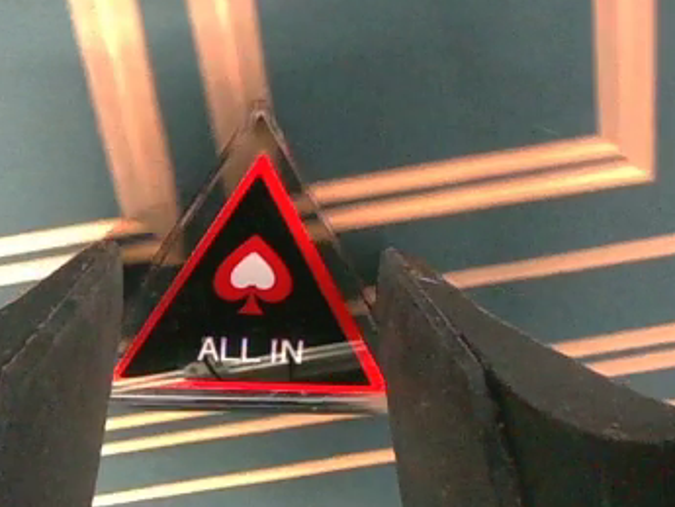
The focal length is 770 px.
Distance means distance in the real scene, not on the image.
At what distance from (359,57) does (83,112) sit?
51 millimetres

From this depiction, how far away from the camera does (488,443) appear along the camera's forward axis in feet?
0.289

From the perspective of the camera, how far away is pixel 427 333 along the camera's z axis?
11.6cm

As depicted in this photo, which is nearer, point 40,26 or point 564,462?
point 564,462

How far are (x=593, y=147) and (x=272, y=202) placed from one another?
2.47 inches

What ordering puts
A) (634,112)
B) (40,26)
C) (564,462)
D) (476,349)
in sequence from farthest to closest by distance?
1. (634,112)
2. (40,26)
3. (476,349)
4. (564,462)

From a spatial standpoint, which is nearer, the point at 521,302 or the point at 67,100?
the point at 67,100

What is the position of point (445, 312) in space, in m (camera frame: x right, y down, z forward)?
(0.015, 0.008, 0.112)

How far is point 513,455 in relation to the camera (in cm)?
8.1

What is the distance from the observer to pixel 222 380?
5.86 inches

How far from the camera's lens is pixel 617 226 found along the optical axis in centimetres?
15.8

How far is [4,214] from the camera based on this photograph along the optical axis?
14.1 centimetres

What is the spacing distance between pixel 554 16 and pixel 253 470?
0.112 m

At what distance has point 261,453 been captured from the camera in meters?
0.171

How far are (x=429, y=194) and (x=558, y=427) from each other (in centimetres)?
8.4

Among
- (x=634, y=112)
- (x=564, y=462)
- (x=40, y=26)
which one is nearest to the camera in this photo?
(x=564, y=462)

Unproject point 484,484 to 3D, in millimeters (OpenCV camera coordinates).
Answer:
(16, 25, 90)

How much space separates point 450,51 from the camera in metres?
0.139

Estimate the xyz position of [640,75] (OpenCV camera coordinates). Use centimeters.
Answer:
(5.6, -3.3, 14.5)

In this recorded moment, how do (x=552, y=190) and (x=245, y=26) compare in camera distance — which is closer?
(x=245, y=26)

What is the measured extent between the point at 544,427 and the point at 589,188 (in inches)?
3.59

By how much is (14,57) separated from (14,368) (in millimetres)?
66

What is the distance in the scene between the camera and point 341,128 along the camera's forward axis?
0.468 feet
